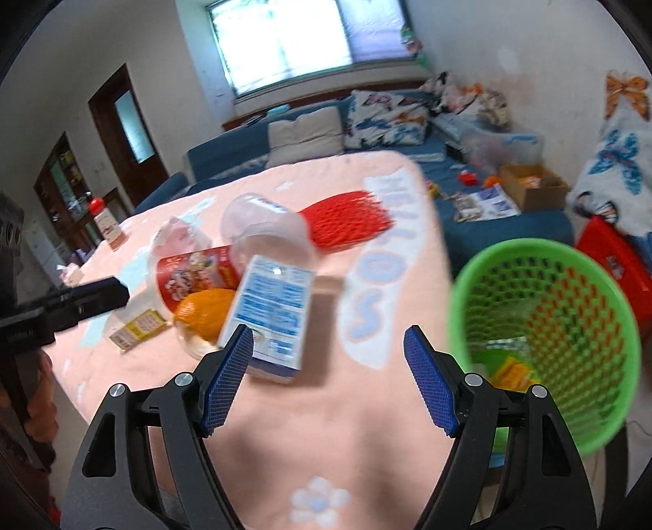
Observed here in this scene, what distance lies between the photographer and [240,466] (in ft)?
0.47

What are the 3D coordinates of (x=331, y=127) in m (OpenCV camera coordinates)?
(0.024, -1.009, 1.679)

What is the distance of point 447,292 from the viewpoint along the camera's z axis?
235 millimetres

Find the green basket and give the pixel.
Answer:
(546, 338)

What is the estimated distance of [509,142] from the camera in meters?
0.72

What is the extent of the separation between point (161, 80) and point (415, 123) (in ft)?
7.72

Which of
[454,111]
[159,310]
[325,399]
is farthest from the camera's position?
[454,111]

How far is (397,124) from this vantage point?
59.71 inches

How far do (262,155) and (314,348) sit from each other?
2.04 metres

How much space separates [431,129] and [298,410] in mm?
1963

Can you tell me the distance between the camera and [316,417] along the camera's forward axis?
172 millimetres

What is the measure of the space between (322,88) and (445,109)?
53.29 inches

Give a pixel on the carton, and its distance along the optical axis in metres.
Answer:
(273, 314), 0.202 metres

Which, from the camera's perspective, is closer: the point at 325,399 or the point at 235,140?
the point at 325,399

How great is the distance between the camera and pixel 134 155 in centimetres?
228.8

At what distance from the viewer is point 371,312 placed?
0.789ft

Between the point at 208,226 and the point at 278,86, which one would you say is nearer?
the point at 208,226

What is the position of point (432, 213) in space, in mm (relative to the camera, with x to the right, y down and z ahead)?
(157, -75, 351)

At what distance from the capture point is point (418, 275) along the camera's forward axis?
261 millimetres
